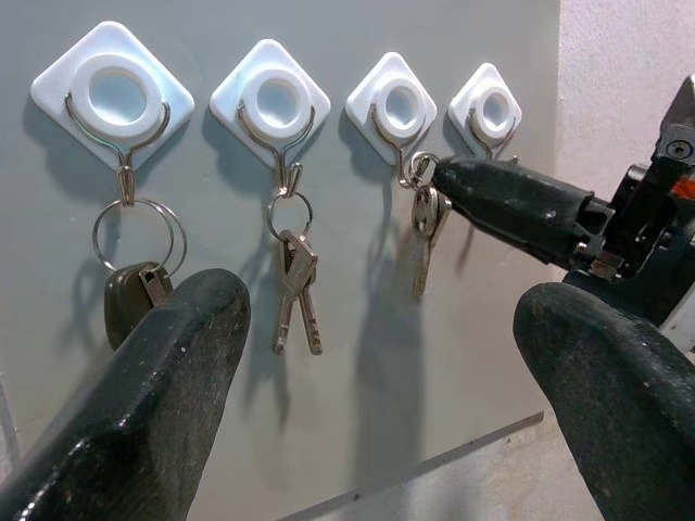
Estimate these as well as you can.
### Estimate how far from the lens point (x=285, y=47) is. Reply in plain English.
From the lens, point (x=285, y=47) is about 18.5 cm away.

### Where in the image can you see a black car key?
(x=129, y=303)

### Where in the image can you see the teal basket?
I can't see the teal basket here.

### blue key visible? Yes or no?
No

